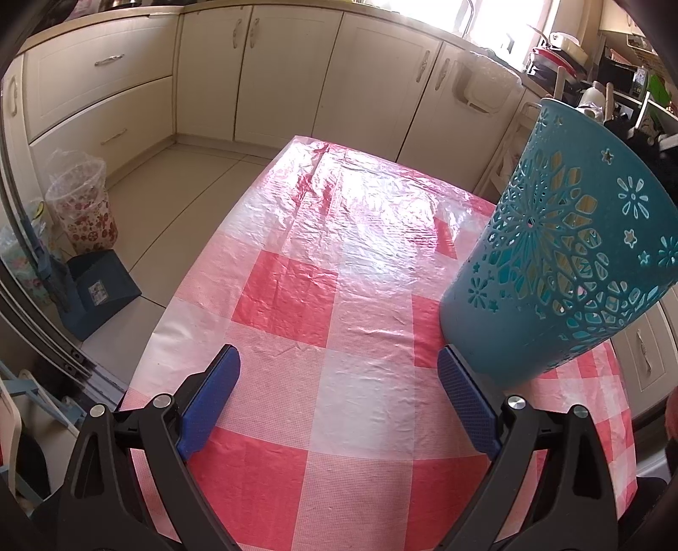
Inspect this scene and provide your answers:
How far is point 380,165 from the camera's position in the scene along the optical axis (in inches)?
12.21

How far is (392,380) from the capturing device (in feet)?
0.45

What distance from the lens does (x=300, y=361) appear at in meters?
0.13

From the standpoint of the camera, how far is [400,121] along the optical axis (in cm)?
87.1

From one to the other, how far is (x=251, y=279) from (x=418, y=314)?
114 millimetres

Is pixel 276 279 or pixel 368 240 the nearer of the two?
pixel 276 279

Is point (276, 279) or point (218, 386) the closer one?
point (218, 386)

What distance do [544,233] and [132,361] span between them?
28.07 inches

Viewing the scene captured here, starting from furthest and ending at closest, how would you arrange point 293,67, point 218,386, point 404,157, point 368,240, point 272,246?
point 404,157
point 293,67
point 368,240
point 272,246
point 218,386

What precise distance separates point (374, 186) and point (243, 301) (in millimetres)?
192

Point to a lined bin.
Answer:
(82, 207)

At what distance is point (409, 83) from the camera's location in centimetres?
75.1

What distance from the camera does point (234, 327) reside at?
13.1 cm

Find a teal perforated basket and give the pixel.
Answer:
[563,262]

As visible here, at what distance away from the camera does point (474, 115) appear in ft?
2.52

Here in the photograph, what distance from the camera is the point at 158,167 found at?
3.013 feet

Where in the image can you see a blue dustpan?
(99, 288)

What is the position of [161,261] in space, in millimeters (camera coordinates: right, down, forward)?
(-518, -40, 643)

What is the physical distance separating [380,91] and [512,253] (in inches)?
38.26

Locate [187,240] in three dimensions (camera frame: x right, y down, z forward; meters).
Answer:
(-0.472, -0.111, 0.720)
